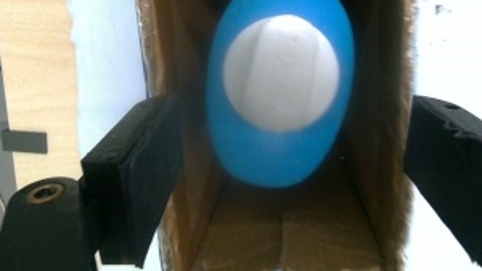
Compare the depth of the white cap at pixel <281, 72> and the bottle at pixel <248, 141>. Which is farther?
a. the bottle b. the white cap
a
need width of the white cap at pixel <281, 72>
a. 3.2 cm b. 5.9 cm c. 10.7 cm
a
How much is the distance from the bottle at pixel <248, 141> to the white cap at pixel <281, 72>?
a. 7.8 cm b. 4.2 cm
b
